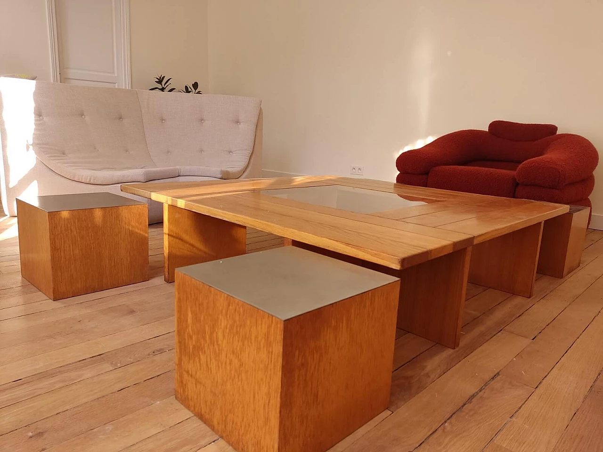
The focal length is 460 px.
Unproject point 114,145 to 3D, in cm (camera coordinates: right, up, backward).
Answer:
(-126, 54, -309)

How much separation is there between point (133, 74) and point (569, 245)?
4866 millimetres

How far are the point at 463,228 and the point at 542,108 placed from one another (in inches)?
103

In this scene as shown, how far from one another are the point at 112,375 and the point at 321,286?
619 mm

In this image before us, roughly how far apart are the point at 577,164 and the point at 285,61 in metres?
3.29

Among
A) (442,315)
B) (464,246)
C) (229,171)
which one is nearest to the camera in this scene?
(464,246)

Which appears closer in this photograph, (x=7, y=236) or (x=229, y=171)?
(x=7, y=236)

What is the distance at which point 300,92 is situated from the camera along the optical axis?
4848mm

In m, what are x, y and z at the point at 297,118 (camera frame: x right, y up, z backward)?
(-0.04, 1.15, -4.93)

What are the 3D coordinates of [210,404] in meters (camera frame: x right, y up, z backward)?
(-0.19, -0.37, -0.97)

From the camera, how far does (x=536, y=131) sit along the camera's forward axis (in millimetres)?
3059

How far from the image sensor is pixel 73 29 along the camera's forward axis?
4.79 meters

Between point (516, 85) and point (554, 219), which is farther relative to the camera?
point (516, 85)

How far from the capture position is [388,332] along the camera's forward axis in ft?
3.30

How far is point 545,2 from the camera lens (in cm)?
326

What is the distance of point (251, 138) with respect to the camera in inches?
134

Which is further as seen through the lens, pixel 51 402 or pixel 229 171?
pixel 229 171

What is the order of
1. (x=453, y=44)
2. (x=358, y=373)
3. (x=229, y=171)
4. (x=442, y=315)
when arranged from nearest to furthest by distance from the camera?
1. (x=358, y=373)
2. (x=442, y=315)
3. (x=229, y=171)
4. (x=453, y=44)

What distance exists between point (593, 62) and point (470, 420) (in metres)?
3.06

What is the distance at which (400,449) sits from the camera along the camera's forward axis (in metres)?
0.92

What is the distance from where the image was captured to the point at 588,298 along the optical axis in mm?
1871

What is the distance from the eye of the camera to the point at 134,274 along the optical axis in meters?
1.82

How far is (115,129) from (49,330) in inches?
81.2
